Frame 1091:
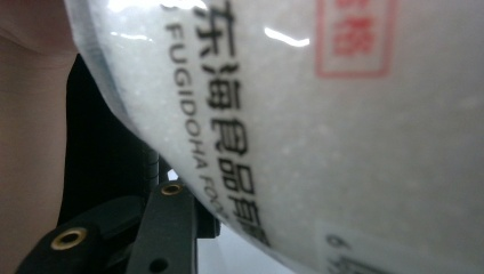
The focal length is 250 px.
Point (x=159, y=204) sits 8.5 centimeters from the camera.
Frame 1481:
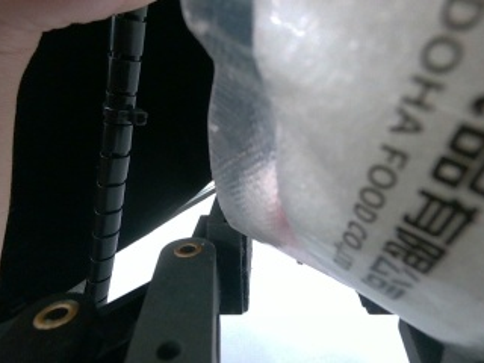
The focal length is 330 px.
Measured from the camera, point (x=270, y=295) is 27.1 centimeters away.
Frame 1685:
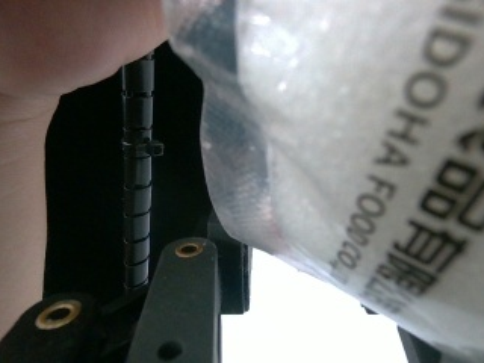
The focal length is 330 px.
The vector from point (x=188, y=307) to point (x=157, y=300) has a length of 0.7 centimeters.
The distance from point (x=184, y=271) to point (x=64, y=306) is 2.4 centimeters.
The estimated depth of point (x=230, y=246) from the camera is 8.8 centimeters.
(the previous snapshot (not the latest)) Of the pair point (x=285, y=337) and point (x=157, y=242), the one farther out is point (x=157, y=242).
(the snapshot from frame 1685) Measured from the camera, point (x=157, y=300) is 6.7 centimeters away.
